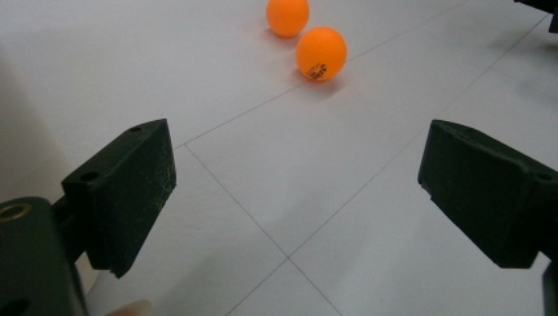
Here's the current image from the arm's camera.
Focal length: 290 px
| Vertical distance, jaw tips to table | 5.8 cm |
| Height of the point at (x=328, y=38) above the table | 3.7 cm |
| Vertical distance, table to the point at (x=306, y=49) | 2.8 cm |
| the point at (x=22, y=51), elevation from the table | 0.0 cm |
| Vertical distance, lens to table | 13.7 cm |
